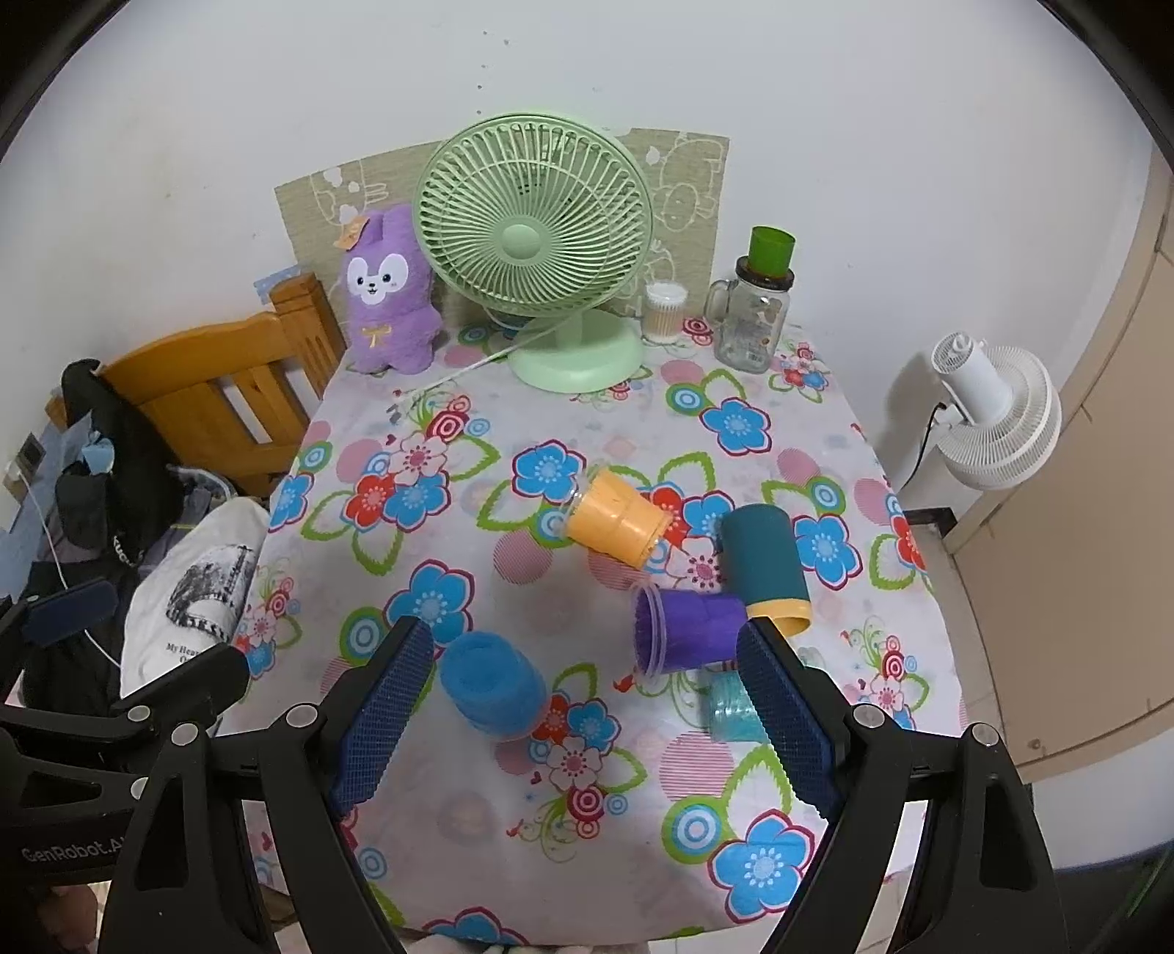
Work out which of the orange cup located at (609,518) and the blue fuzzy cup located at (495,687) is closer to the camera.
blue fuzzy cup
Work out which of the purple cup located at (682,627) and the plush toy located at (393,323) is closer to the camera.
purple cup
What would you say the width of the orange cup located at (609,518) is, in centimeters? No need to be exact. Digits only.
8
